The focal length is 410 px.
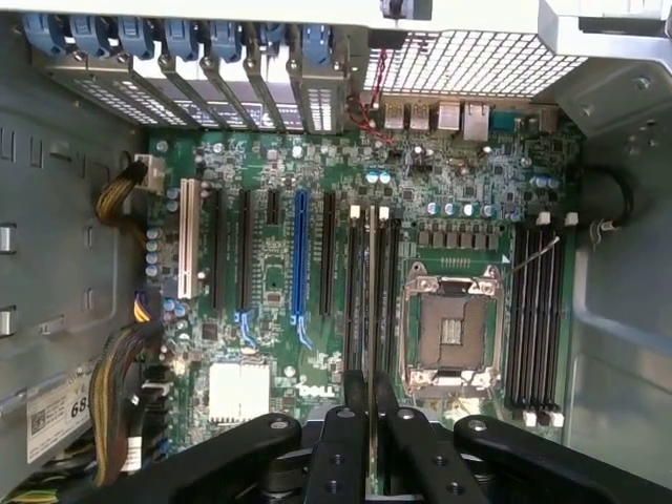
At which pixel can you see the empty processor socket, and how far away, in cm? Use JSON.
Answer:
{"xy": [452, 327], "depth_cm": 31.1}

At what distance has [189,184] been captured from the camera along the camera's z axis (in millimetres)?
292

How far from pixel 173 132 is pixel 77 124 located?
78 mm

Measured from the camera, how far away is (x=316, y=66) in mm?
194

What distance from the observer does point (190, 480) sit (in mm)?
78

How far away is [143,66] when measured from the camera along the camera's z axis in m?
0.20

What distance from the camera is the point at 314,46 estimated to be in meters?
0.18

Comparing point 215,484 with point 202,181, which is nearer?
point 215,484

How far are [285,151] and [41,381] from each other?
206mm

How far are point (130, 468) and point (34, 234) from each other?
0.509 ft

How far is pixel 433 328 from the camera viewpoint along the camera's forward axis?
310mm

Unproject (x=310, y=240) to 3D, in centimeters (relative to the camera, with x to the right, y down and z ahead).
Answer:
(-1.9, -1.2, 30.8)

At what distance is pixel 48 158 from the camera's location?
210 millimetres

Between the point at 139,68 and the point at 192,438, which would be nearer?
the point at 139,68

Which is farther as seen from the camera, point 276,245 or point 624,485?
point 276,245

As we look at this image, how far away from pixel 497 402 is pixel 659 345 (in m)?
0.12

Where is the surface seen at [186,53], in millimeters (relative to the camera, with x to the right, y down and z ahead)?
(-67, -92, 185)

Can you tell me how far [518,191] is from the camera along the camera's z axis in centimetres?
30.8

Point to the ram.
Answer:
(370, 295)
